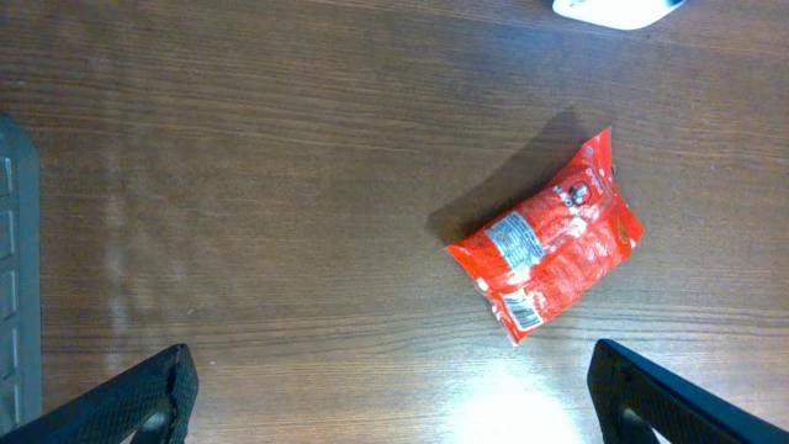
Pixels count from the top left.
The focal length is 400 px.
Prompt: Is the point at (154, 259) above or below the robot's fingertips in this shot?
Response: In the shot, the point at (154, 259) is above the robot's fingertips.

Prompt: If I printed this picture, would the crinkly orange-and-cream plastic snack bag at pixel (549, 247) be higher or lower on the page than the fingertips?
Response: In the picture, the crinkly orange-and-cream plastic snack bag at pixel (549, 247) appears higher than the fingertips.

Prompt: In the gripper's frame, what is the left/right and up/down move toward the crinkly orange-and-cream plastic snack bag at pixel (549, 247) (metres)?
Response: Move the gripper 0.119 metres right and 0.082 metres down.

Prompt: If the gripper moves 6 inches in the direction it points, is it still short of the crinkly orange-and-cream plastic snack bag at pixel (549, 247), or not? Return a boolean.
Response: true

